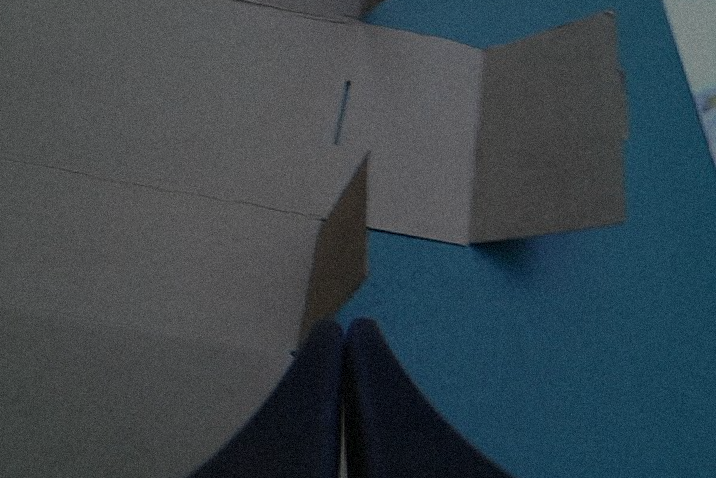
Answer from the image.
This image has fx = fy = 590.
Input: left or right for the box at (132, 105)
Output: Left
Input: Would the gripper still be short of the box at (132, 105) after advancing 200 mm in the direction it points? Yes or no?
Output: Yes
